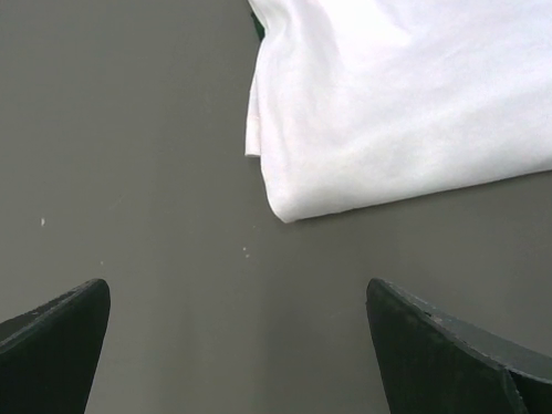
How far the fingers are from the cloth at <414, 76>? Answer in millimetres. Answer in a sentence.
The Euclidean distance from the gripper fingertips to the cloth at <414, 76> is 156 mm.
